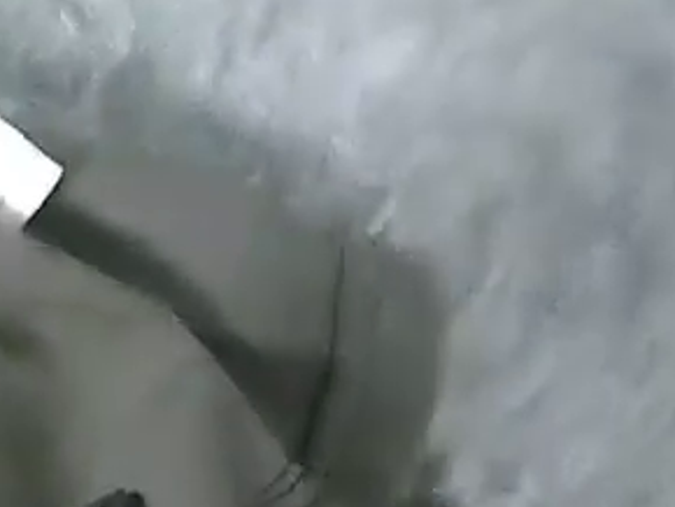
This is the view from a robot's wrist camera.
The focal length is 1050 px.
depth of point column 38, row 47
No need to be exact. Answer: The camera is 7 inches from point column 38, row 47.
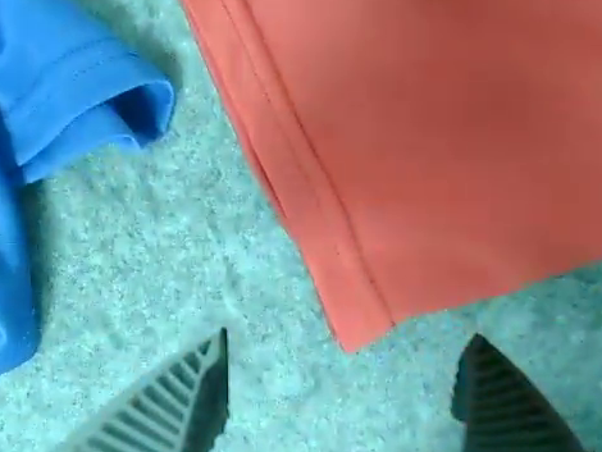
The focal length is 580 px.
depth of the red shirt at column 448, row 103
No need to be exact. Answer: The camera is 8 inches from the red shirt at column 448, row 103.
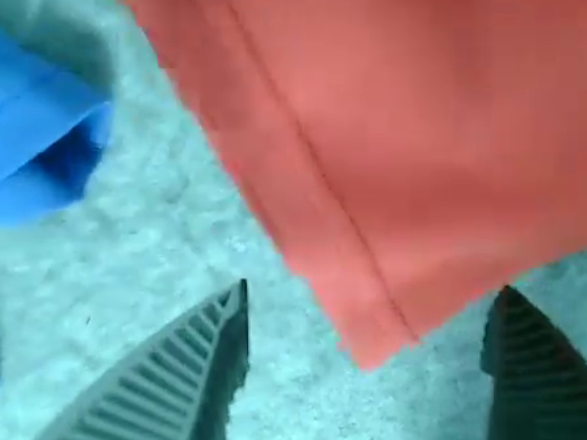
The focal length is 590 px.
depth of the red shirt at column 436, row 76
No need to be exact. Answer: The camera is 6 inches from the red shirt at column 436, row 76.
